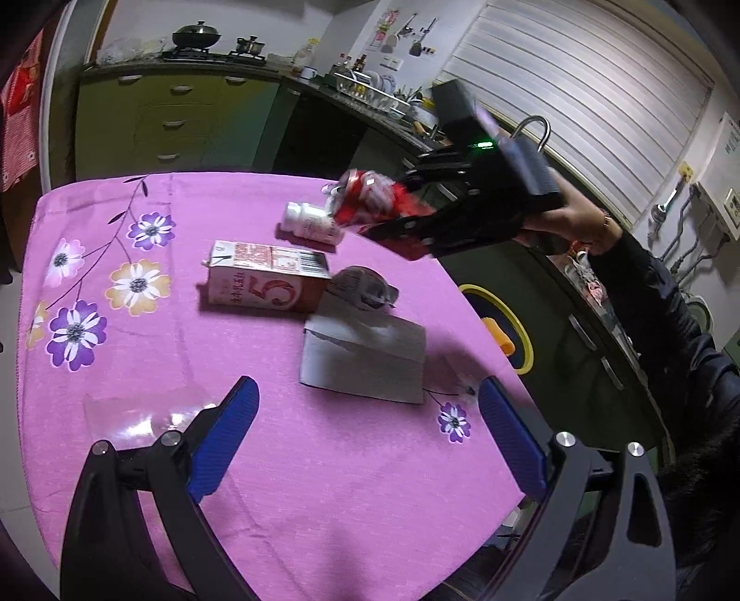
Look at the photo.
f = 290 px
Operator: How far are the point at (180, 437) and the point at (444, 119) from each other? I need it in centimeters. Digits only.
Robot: 22
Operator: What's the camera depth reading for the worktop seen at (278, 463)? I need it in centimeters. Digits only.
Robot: 18
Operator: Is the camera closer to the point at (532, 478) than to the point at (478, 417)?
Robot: Yes
